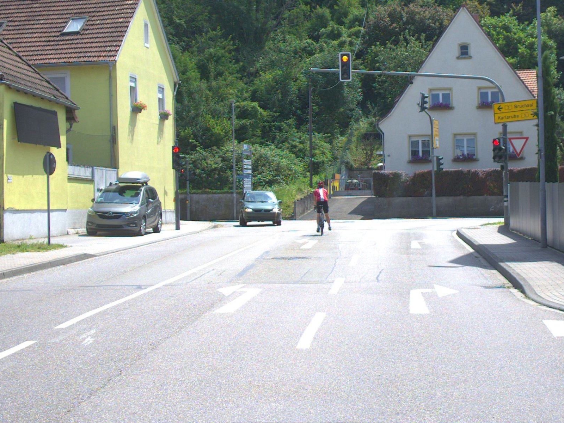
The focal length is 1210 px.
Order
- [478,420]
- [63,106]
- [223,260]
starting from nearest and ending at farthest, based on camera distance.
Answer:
[478,420] → [223,260] → [63,106]

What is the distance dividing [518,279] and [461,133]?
161 feet

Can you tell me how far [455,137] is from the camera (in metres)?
68.8

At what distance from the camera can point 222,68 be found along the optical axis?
79798 millimetres

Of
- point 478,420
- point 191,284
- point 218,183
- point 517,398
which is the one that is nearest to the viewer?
point 478,420

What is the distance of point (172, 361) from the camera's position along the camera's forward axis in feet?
35.6

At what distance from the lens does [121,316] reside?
1489 cm

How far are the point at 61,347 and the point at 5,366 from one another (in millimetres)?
1313

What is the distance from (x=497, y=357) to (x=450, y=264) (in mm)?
13246

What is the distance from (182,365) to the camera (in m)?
10.5

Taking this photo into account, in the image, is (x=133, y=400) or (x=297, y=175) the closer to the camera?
(x=133, y=400)

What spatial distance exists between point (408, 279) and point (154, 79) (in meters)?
29.0

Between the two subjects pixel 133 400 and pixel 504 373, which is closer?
pixel 133 400

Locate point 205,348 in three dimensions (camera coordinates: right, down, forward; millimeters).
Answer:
(-736, 1315, 11678)

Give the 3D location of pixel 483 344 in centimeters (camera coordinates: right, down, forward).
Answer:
(200, 131, 1192)

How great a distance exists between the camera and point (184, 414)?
8.25m

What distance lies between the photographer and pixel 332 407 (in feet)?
27.9

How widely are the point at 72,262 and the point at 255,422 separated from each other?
715 inches

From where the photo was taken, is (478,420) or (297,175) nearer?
(478,420)

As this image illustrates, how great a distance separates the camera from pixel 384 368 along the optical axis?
10.4 m

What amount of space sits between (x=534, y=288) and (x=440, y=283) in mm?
2253

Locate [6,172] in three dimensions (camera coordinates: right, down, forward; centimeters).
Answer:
(-770, -107, 3386)

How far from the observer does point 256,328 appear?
43.7 feet
